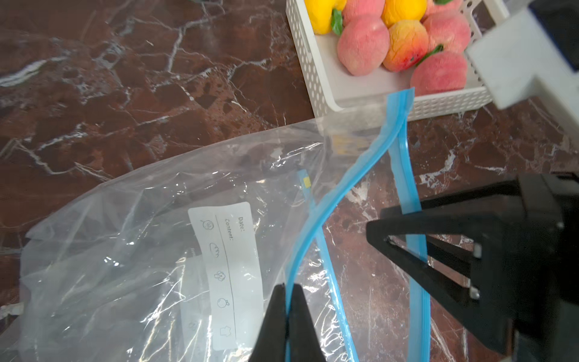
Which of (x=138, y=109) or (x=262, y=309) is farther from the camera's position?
(x=138, y=109)

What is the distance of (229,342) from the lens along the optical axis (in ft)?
0.748

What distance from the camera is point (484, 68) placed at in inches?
3.61

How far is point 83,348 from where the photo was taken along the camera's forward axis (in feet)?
0.696

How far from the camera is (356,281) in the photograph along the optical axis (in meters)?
0.272

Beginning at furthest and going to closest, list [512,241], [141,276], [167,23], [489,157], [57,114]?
1. [489,157]
2. [167,23]
3. [57,114]
4. [141,276]
5. [512,241]

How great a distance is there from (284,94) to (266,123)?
0.058m

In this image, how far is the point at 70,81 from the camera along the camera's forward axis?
0.284 m

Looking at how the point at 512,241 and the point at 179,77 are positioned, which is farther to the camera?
the point at 179,77

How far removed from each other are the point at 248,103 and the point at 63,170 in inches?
9.93

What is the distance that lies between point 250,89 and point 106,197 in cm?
23.6

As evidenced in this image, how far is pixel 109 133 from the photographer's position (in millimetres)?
275

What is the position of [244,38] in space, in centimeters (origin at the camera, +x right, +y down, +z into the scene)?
(-7.4, -22.3, 34.2)

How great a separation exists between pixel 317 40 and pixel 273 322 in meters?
0.402

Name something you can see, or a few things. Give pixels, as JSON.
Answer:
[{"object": "blue zipper strip", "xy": [400, 107]}, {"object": "white printed label", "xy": [232, 250]}]

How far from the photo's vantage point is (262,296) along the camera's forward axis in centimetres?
24.7

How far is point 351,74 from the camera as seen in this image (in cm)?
35.2

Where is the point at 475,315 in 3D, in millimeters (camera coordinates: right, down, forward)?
(92, 63, 100)
